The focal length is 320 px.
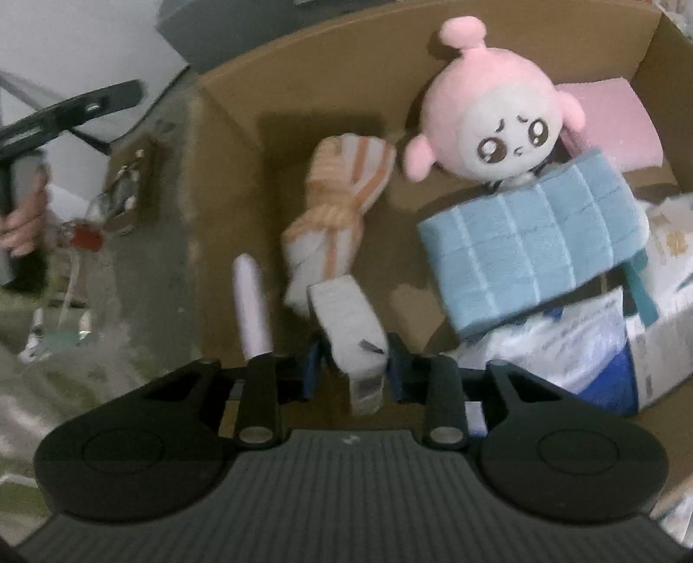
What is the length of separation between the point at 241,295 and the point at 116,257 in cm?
127.1

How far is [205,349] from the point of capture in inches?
5.32

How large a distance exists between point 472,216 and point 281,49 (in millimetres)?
157

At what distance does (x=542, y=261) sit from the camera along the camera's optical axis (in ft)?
0.578

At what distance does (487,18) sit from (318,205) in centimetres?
17.7

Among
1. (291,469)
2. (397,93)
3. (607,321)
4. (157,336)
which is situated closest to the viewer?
(291,469)

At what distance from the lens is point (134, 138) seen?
117.1 centimetres

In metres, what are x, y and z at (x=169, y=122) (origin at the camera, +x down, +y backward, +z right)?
(-0.610, -1.113, -0.763)

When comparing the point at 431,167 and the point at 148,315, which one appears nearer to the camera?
the point at 431,167

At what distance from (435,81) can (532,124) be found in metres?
0.067

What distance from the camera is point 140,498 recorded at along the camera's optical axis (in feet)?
0.113

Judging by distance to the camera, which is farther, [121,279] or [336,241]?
[121,279]

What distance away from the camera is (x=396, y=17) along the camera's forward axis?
0.150m

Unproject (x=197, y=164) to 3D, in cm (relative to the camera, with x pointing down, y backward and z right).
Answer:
(-5.9, -16.7, -8.9)

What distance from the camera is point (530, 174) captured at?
0.188 metres

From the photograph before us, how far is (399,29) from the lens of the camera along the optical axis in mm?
160

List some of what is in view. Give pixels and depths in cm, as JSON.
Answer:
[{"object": "pink foam sheet", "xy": [607, 117], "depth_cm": 17.6}, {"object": "rolled orange-and-white striped towel", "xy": [334, 208], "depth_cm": 20.9}, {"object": "pink plush doll", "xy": [494, 126], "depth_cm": 16.4}, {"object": "open cardboard box", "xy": [325, 74], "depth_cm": 18.7}, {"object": "folded blue quilted cloth", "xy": [533, 243], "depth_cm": 17.7}]

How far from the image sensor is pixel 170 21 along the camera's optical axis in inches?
24.34
